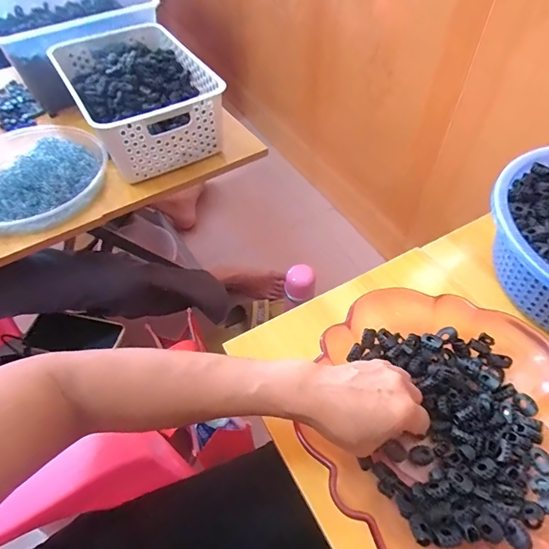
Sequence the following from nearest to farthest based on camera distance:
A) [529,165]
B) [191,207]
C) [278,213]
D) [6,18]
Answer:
[529,165], [6,18], [191,207], [278,213]

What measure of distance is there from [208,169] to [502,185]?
0.428 meters

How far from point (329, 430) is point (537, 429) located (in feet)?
0.674

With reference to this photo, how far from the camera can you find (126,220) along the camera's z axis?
3.708 feet

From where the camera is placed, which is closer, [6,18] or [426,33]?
[6,18]

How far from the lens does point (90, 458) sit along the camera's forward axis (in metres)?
0.357

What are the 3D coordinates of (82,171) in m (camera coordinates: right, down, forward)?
(-0.290, -0.157, 0.585)

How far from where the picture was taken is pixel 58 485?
34.9 cm

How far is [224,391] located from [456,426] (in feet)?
0.729

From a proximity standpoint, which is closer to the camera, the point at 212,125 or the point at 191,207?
the point at 212,125

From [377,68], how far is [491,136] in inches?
14.08

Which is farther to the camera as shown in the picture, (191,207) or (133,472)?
(191,207)

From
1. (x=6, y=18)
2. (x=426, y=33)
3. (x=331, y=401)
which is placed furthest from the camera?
(x=426, y=33)

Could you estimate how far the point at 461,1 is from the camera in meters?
0.667

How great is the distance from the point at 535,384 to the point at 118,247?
0.769 meters

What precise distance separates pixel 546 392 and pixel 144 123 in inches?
22.17

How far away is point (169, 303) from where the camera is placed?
0.840 metres

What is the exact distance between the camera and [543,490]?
0.323 meters

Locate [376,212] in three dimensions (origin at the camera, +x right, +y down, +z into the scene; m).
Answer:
(0.327, -0.197, 1.239)

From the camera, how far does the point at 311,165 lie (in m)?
1.460

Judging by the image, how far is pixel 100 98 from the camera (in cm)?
62.8

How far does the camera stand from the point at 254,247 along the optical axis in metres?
1.591

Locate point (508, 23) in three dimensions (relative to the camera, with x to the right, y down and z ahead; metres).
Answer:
(0.356, -0.382, 0.589)
